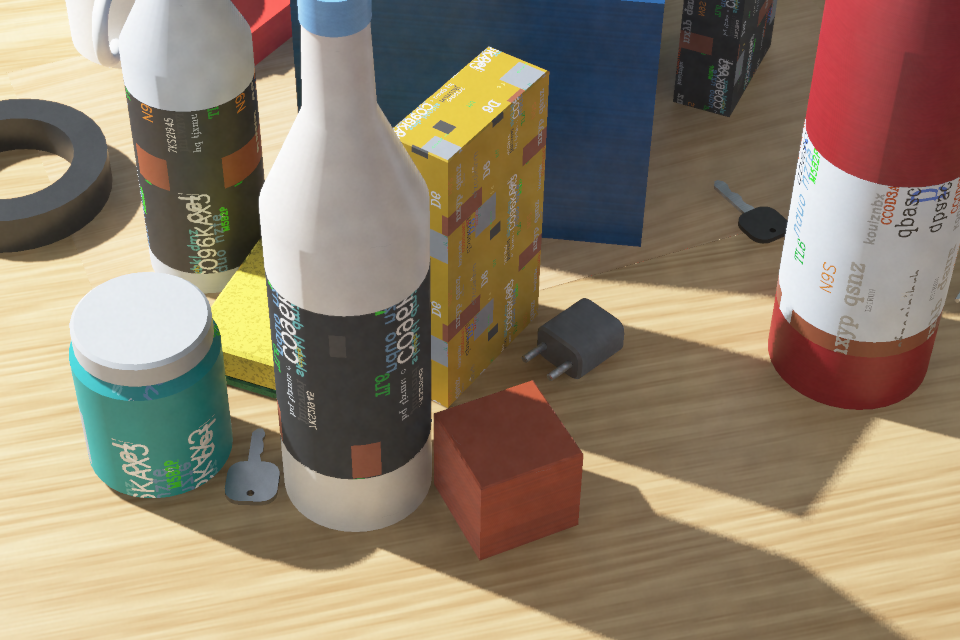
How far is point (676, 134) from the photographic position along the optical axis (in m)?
1.160

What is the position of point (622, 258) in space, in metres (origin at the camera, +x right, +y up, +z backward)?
(0.083, 0.036, -1.076)

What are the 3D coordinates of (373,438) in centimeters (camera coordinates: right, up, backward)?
(-5.1, -5.6, -88.1)

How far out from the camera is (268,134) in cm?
115.5

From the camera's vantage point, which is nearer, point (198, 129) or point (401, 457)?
point (401, 457)

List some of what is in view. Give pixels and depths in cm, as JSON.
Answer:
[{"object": "box", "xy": [481, 210], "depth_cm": 92.3}, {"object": "key", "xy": [755, 218], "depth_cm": 109.8}]

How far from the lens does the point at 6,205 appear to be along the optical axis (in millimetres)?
1067

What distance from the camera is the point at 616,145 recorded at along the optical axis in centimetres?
103.4

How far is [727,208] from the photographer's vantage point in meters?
1.110

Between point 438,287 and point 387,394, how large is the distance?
0.087 m

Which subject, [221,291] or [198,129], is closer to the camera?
[198,129]

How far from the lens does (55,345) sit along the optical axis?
3.345 ft

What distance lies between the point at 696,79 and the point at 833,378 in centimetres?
26.4

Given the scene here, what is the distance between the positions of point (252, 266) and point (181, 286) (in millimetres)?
116

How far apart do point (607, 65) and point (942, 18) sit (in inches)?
8.66

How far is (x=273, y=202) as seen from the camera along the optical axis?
0.807 metres

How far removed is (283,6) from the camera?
47.64 inches
